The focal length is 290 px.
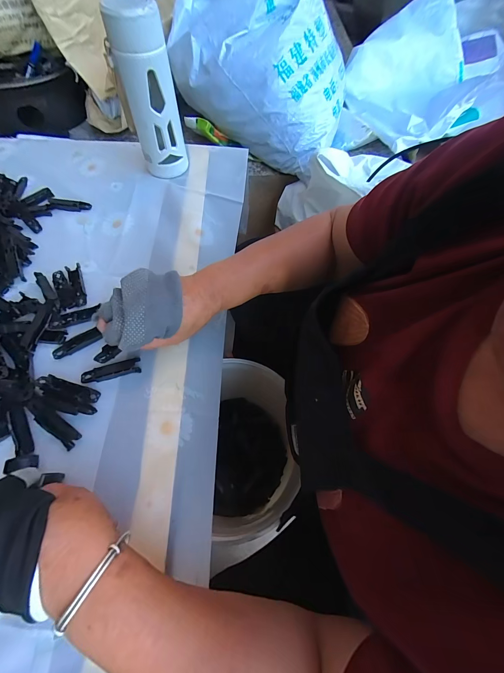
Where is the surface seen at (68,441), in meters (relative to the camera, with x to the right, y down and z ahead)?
(-0.193, 0.109, 0.318)

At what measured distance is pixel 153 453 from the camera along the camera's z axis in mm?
318

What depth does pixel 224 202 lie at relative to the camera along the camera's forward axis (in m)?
0.485

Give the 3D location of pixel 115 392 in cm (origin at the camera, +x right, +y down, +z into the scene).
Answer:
(-15.7, 6.2, 34.2)

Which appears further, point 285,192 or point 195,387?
point 285,192

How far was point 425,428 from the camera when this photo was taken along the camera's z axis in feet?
0.648

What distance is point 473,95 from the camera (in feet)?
1.808

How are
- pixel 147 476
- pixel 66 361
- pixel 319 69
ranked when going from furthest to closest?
pixel 319 69 → pixel 66 361 → pixel 147 476

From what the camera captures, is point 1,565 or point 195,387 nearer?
point 1,565

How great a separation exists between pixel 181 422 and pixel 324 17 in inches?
29.43

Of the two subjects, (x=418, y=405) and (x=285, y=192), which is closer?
(x=418, y=405)

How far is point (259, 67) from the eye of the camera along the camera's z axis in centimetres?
51.0

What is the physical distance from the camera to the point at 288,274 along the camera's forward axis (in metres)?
0.359

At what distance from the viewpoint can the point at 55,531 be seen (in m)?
0.223

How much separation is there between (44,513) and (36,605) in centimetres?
5.7

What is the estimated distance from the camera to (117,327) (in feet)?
0.999

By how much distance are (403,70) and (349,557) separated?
967 millimetres

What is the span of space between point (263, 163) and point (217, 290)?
486 millimetres

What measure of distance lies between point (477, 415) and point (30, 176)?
670 mm

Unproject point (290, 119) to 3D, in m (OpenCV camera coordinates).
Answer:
(0.078, -0.433, 0.549)

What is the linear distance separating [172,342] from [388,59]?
0.855m

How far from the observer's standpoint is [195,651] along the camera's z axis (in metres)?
0.211

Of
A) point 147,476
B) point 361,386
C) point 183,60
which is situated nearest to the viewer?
point 361,386
